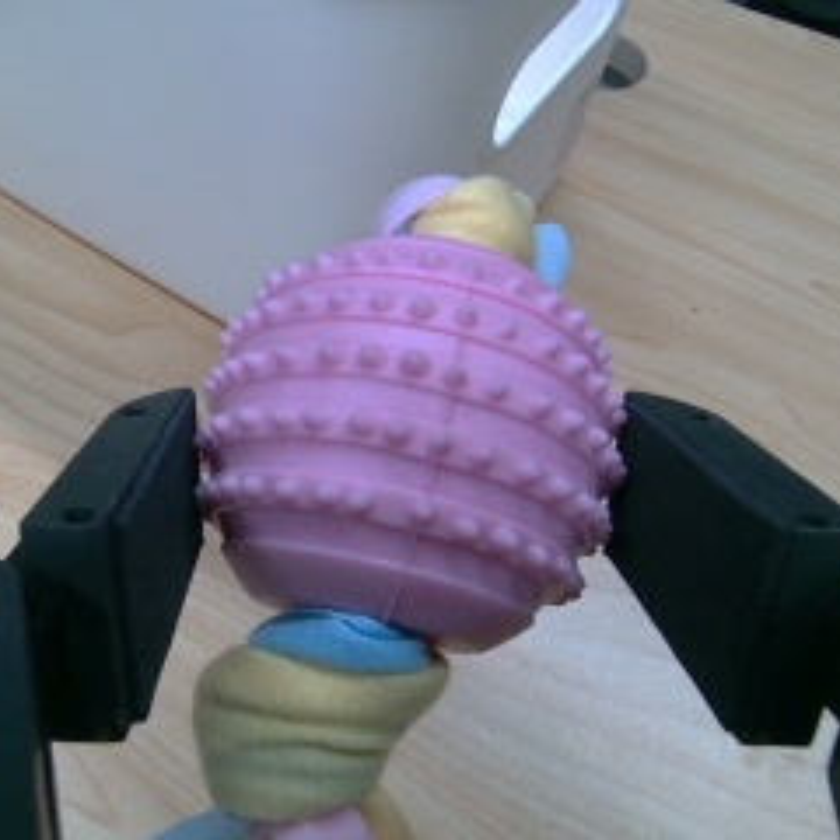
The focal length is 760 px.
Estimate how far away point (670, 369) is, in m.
0.28
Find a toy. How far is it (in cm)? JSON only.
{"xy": [404, 439], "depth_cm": 7.0}
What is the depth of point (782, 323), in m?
0.29
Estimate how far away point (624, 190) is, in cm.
32.6
